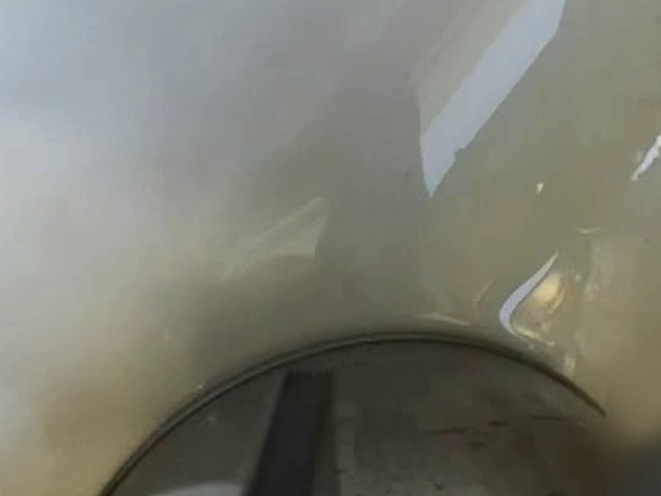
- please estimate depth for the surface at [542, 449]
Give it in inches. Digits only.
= 10.5
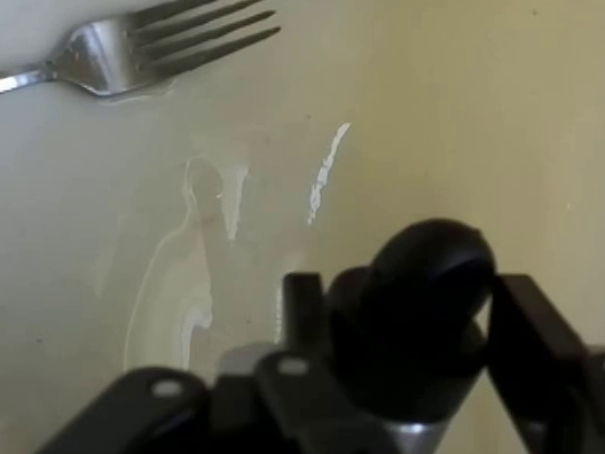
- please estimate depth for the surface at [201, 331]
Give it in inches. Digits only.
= 12.1
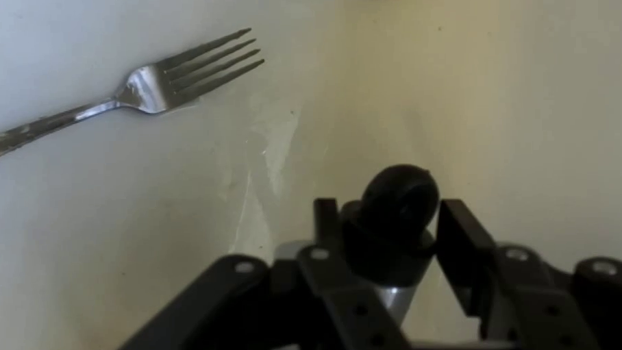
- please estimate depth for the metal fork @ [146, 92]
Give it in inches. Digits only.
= 10.5
